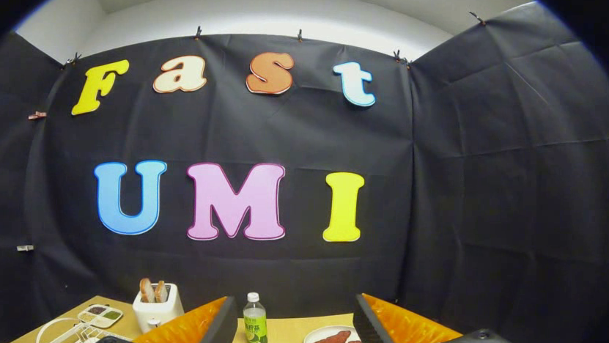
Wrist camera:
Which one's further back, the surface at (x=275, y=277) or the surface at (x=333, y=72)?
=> The surface at (x=333, y=72)
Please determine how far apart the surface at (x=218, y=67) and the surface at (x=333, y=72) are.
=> Approximately 19.1 inches
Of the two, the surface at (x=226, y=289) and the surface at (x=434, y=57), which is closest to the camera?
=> The surface at (x=226, y=289)
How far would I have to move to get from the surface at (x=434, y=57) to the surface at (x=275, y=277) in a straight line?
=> Approximately 53.1 inches
